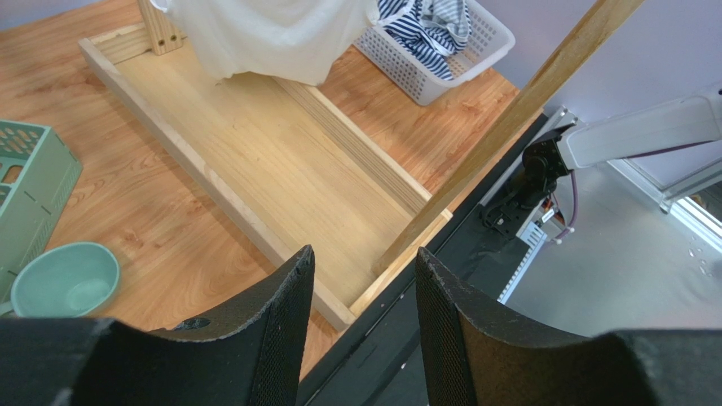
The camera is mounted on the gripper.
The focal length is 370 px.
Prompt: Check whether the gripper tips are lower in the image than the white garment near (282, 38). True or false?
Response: True.

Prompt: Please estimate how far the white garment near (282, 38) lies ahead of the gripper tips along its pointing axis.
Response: Only counting the approach direction, the white garment is forward of the fingertip plane by 0.374 m.

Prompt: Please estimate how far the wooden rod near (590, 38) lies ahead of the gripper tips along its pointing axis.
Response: Only counting the approach direction, the wooden rod near (590, 38) is forward of the fingertip plane by 0.111 m.

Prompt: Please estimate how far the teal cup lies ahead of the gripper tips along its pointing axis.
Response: Only counting the approach direction, the teal cup is forward of the fingertip plane by 0.118 m.

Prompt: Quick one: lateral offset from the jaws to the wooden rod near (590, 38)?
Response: The TCP must translate sideways to align with the wooden rod near (590, 38), by 0.118 m to the right.

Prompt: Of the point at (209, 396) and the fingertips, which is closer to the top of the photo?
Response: The fingertips are nearer the top of the photo than the point at (209, 396).

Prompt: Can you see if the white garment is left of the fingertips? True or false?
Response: true

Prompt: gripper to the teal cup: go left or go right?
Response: The lateral correction needed for the teal cup is to the left.

